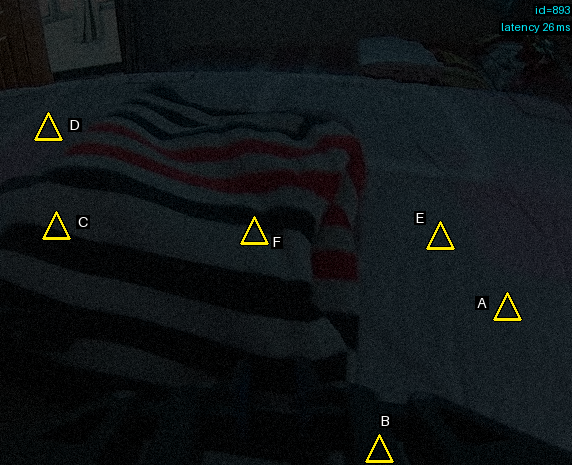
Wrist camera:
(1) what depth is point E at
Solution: The image puts point E at a depth of 25.6cm.
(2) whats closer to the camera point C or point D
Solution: Between point C and point D, the lens is nearest to point C.
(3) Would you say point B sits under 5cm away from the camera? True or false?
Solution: false
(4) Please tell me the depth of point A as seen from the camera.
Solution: The camera sees point A at a depth of 20.8cm.
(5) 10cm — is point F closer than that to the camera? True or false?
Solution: false
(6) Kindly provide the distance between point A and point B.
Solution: From point A to point B it is 18.8cm.
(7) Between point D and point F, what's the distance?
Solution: Point D and point F are 39.3cm apart.
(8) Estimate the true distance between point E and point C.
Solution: The distance from point E to point C is 24.5cm.
